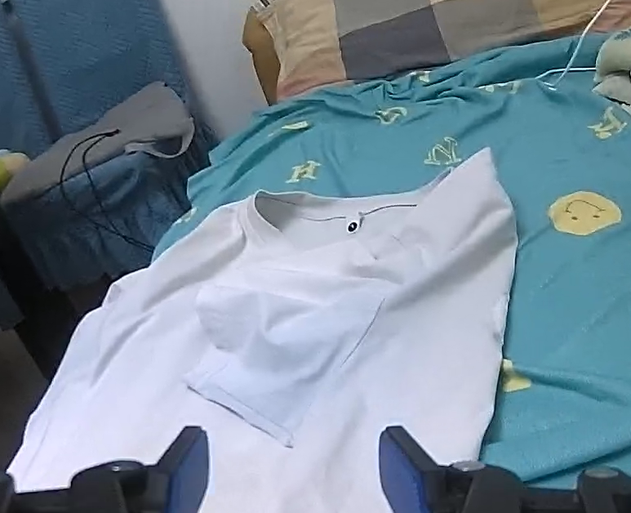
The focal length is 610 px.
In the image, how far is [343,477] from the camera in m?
0.301

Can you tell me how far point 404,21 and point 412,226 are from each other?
23.96 inches

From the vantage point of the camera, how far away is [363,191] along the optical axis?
64.3 centimetres

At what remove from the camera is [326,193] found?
2.220 feet

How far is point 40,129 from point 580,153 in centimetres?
127.3

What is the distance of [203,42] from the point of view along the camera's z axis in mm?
1353

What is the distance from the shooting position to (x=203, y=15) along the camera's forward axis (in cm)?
132.0

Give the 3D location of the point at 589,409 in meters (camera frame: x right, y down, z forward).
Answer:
(0.154, 0.083, 0.309)

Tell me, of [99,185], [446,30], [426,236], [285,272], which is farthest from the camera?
[99,185]

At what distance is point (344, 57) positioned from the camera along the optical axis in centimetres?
98.0

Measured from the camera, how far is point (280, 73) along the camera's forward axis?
1.097 meters

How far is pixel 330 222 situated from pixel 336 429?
30.6 centimetres

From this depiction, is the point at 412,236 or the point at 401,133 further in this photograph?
the point at 401,133

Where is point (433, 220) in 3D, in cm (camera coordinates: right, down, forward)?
(9.1, -2.8, 46.7)

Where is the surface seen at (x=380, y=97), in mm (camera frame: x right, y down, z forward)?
(98, -237, 883)

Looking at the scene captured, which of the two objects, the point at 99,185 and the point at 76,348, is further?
the point at 99,185

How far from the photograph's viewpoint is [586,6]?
88.3 cm

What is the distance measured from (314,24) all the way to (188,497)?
3.433 ft

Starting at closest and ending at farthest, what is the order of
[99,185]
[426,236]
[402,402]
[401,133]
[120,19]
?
[402,402]
[426,236]
[401,133]
[99,185]
[120,19]

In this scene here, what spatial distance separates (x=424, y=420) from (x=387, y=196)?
12.74 inches

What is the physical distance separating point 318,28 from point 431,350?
2.664 feet

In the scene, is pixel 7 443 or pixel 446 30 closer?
pixel 446 30

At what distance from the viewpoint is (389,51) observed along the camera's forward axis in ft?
3.120
